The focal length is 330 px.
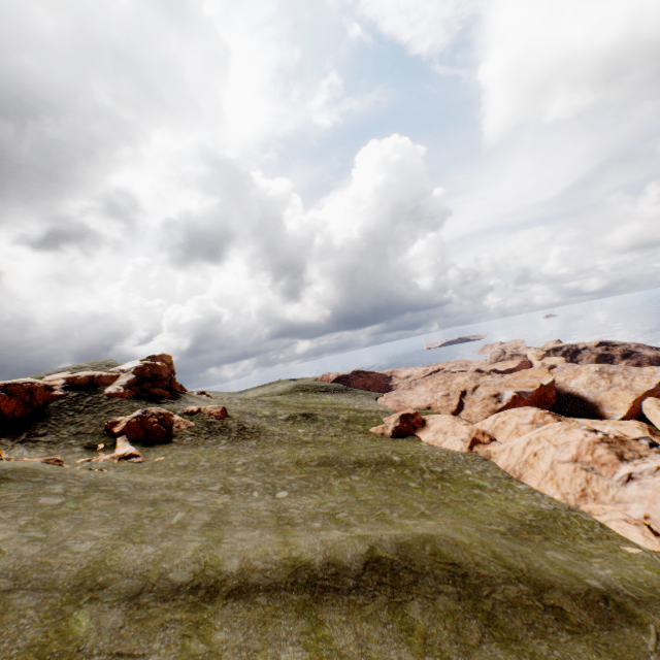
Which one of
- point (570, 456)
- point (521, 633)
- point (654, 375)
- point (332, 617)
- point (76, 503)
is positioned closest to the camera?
point (332, 617)

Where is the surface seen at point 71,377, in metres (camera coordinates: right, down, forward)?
(-30.97, 5.75, 39.56)

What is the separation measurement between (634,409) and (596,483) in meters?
51.6

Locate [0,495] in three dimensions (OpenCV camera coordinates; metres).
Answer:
(-14.52, 7.29, 14.54)

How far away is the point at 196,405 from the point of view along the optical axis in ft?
146

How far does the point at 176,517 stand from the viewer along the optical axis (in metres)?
15.9

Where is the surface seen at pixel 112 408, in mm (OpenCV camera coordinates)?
(-24668, 8965, 37500)

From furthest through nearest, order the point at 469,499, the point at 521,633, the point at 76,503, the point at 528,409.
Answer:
the point at 528,409
the point at 469,499
the point at 76,503
the point at 521,633

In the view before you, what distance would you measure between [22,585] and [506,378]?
83.7m

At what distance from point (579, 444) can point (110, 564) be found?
34894 mm

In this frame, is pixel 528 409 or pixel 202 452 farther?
pixel 528 409

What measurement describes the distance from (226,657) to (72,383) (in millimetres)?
41860

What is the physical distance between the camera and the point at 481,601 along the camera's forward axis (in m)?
12.3

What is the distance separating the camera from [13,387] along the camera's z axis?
1363 inches

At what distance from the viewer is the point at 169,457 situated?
102ft

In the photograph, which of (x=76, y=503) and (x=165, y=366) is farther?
(x=165, y=366)

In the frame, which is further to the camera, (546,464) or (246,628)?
(546,464)

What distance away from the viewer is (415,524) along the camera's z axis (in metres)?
19.1

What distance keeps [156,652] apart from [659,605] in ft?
64.0

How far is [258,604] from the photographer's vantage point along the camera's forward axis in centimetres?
1031

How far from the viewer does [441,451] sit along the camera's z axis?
131 ft

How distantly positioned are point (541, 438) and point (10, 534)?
3859cm

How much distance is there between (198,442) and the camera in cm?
3506
